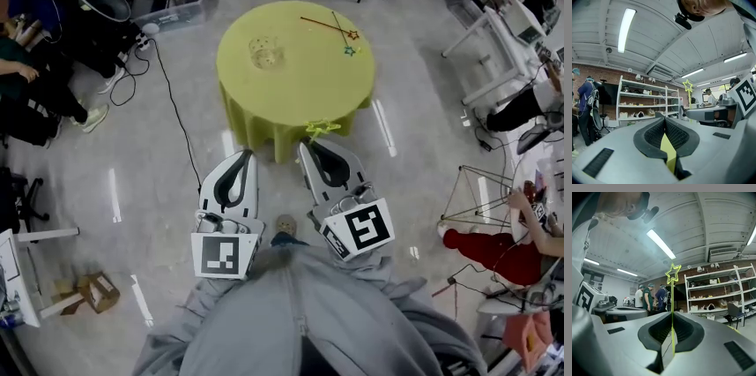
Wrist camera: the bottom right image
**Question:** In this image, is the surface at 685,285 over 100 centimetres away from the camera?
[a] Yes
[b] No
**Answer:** a

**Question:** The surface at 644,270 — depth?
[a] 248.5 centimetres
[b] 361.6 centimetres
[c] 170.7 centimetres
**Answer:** b

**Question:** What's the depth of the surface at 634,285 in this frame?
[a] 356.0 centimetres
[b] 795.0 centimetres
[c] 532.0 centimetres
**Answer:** c

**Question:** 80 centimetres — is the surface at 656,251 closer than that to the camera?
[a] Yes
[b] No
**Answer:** b

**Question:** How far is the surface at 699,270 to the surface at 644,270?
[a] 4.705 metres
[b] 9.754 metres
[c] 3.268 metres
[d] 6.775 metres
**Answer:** c

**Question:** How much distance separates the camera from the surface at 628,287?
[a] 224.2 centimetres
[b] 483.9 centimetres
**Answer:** b

